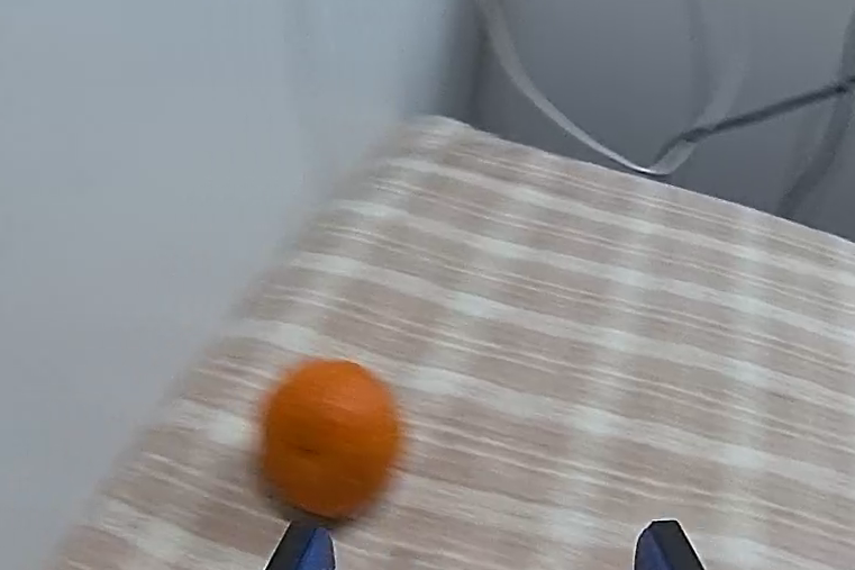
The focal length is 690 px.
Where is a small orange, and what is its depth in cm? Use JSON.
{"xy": [333, 435], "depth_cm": 15.3}
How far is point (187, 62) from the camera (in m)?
0.151
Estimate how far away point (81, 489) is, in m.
0.151
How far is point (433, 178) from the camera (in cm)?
28.6
